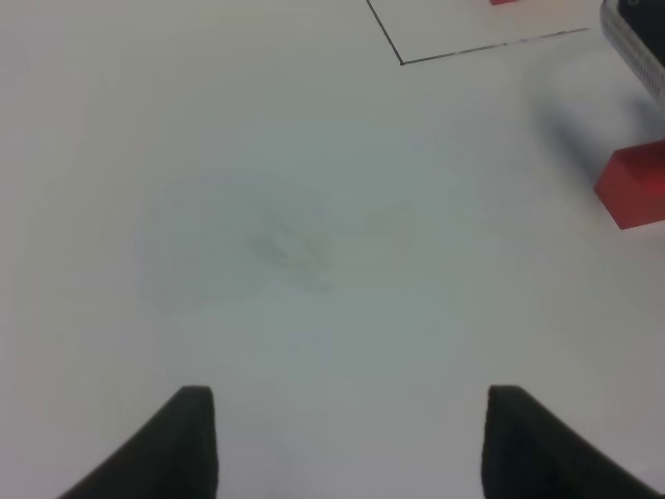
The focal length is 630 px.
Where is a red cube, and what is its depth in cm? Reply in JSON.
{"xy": [631, 184], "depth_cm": 41.7}
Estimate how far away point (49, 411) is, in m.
0.353
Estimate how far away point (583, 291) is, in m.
0.410
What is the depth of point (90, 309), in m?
0.391
